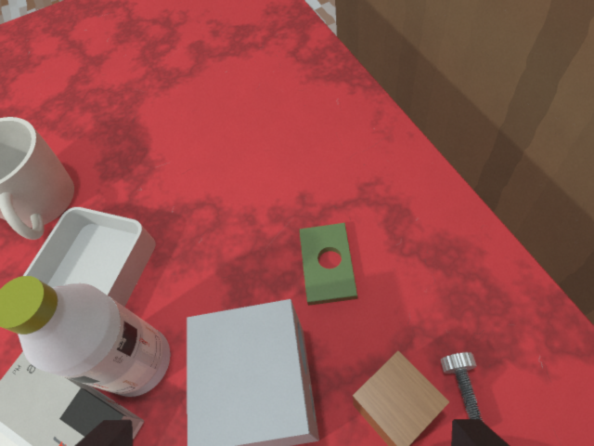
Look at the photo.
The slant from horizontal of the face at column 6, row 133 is 87°.
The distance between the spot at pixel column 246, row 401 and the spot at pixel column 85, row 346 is 10.4 cm.
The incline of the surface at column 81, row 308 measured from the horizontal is 62°.
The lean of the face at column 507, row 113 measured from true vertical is 0°.
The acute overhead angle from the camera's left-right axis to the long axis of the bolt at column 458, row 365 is 83°.
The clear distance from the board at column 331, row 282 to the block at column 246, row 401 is 2.2 cm.
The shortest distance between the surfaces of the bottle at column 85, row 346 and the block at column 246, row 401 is 4.1 cm.
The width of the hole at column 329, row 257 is 2.2 cm.
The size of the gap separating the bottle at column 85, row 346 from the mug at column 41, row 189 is 12.2 cm.
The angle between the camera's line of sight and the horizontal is 59°.
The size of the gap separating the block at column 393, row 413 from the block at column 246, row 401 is 3.0 cm.
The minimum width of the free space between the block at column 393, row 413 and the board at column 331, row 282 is 6.1 cm.
